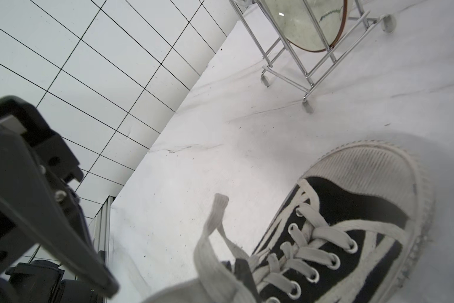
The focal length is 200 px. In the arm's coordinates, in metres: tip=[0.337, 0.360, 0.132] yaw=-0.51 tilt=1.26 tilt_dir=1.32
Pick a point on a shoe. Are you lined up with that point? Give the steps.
Shoe: pixel (336, 253)
Going straight down, the gripper lands at: (288, 290)
Offset right in the image ≈ 0.033 m
Offset up in the image ≈ 0.017 m
Image right, in the arm's axes = (cos(yaw), sin(yaw)) = (cos(-0.51), sin(-0.51)) = (0.873, -0.488)
Image up, in the arm's axes = (-sin(yaw), cos(yaw)) = (0.488, 0.873)
Move = offset right · image right + offset up · image up = 0.033 · (0.873, -0.488) + 0.017 · (0.488, 0.873) = (0.037, -0.001) m
Goal = tip + move = (0.337, 0.360) + (0.037, -0.001) = (0.374, 0.359) m
Distance to move = √(0.037² + (-0.001)²) = 0.037 m
Lined up (within 0.02 m)? 0.037 ≥ 0.02, so no
